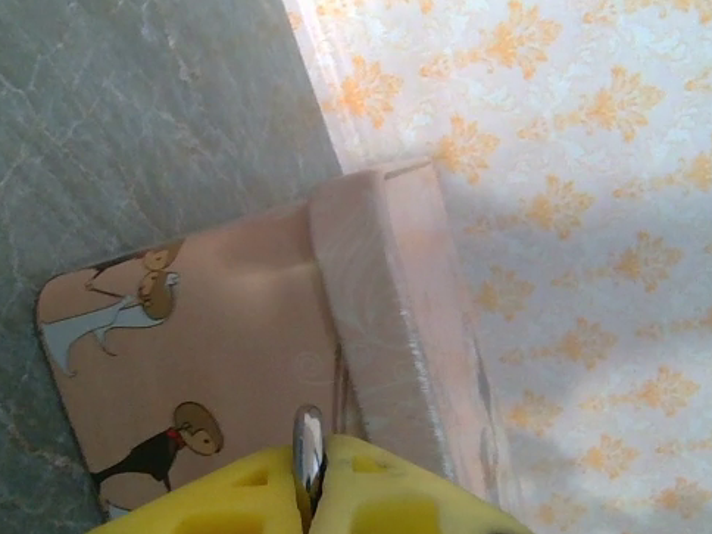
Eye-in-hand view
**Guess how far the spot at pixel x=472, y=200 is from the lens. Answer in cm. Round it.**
51 centimeters.

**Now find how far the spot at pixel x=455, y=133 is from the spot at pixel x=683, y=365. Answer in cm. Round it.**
31 centimeters.

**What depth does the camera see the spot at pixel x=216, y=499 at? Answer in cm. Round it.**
7 centimeters.

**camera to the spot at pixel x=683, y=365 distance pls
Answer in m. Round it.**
0.56 meters.

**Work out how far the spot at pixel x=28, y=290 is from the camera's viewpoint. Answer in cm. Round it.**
13 centimeters.

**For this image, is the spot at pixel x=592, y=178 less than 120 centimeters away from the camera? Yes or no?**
Yes.

